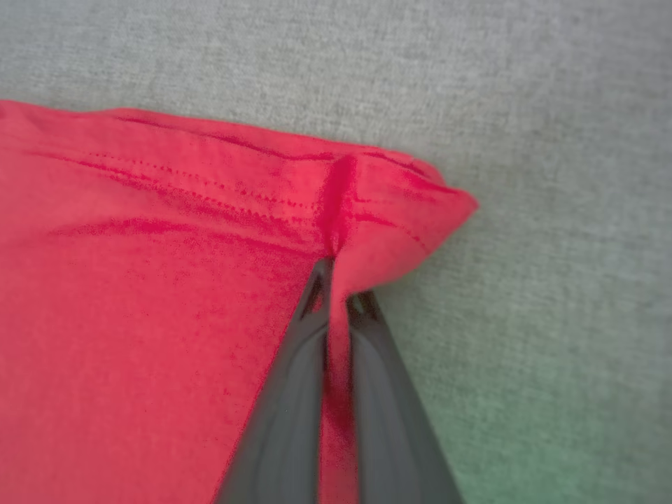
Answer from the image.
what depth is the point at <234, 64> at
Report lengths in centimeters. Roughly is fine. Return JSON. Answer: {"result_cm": 13}
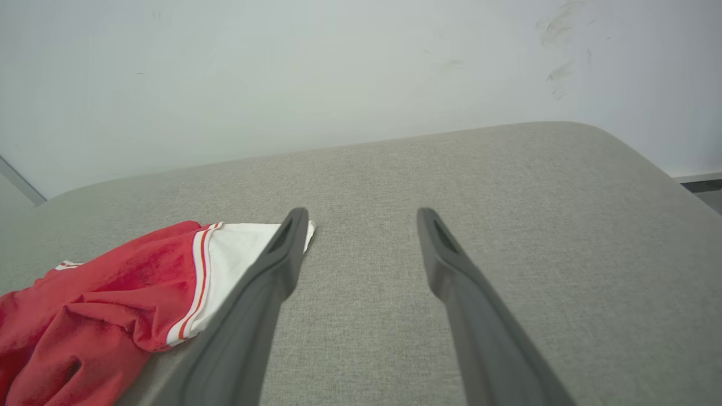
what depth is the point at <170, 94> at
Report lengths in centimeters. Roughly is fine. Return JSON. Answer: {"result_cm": 59}
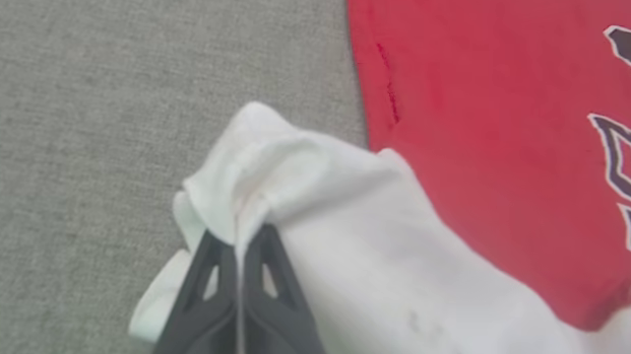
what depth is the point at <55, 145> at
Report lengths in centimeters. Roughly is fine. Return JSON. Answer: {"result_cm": 15}
